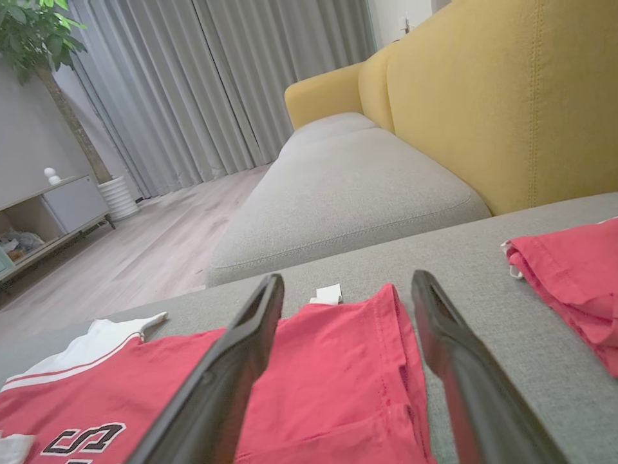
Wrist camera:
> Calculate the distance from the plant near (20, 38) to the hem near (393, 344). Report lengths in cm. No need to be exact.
In the real scene, the plant near (20, 38) and the hem near (393, 344) are separated by 354 centimeters, point to point.
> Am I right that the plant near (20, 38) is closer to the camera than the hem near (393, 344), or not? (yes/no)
no
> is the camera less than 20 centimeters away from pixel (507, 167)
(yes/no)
no
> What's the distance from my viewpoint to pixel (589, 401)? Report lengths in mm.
Measured from the camera, pixel (589, 401) is 146 millimeters away.
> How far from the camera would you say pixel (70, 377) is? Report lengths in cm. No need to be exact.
The depth of pixel (70, 377) is 31 centimeters.
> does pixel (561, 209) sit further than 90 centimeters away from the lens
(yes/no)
no
